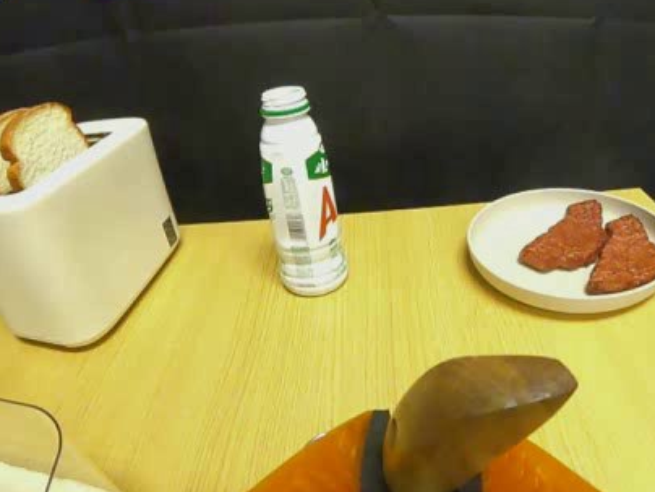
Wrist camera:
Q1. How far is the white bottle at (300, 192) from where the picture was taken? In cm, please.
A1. 41.6 centimeters

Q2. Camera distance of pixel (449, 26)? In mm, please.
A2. 570 millimeters

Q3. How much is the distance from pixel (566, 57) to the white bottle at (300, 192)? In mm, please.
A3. 438 millimeters

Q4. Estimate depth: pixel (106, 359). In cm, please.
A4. 41.8 centimeters

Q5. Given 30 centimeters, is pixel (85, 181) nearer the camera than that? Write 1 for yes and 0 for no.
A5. 0

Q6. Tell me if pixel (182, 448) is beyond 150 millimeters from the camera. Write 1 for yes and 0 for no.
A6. 1

